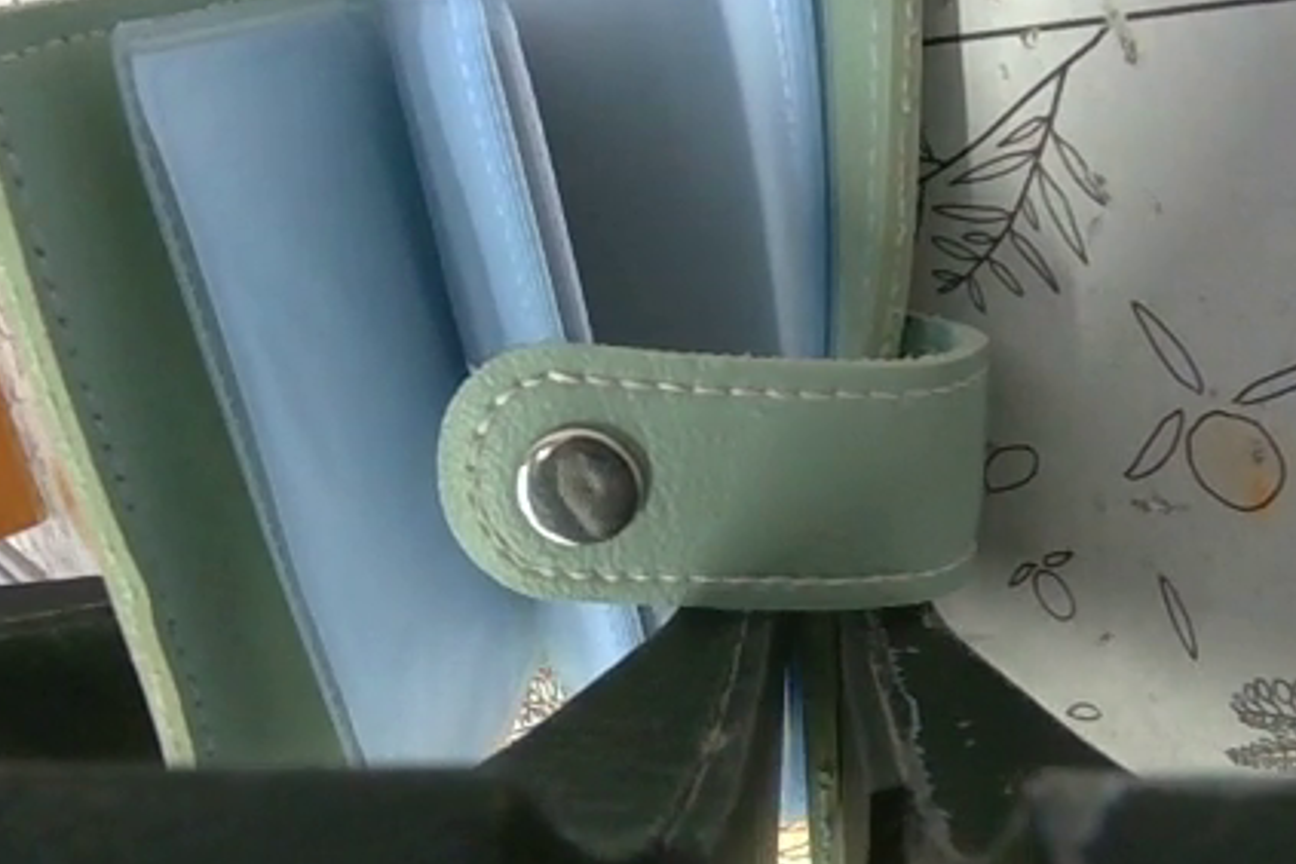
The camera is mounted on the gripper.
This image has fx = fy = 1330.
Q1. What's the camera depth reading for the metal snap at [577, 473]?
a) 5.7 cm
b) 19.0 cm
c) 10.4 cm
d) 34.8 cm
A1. c) 10.4 cm

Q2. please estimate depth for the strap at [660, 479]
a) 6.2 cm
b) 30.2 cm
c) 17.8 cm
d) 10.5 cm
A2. d) 10.5 cm

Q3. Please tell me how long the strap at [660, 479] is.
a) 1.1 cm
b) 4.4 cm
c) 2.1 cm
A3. b) 4.4 cm

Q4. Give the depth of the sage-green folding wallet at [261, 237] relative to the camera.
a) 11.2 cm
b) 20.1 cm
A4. a) 11.2 cm

